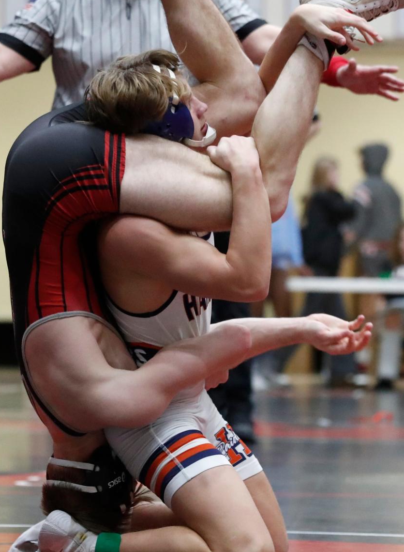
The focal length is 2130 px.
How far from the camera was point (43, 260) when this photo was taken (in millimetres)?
4095

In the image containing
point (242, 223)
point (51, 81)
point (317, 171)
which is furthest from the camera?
point (51, 81)

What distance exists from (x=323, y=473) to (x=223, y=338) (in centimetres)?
291

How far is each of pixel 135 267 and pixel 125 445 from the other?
0.37m

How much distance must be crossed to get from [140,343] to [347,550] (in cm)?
75

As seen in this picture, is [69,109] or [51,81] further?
[51,81]

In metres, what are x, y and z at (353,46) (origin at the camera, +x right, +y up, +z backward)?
(0.31, 0.47, -4.36)

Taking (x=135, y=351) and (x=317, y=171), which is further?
(x=317, y=171)

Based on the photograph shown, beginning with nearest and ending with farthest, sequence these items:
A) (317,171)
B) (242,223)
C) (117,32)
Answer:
(242,223) → (117,32) → (317,171)

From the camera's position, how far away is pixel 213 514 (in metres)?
3.91

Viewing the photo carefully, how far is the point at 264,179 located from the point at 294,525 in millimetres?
1381

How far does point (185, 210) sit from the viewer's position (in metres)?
3.99

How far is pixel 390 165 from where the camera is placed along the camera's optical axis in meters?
18.9

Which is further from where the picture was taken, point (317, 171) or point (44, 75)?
point (44, 75)

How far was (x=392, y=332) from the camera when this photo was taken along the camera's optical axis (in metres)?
14.3

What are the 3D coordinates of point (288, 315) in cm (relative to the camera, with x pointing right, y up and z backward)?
(58, -27, -1439)

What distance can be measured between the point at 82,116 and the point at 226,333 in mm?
535

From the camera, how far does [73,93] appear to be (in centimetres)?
606

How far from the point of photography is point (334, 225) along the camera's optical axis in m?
15.2

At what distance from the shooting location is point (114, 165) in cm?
396

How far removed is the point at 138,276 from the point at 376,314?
1043 cm

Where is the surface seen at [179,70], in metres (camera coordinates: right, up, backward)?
(-0.05, 0.42, -4.34)

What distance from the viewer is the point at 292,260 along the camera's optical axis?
1359 cm
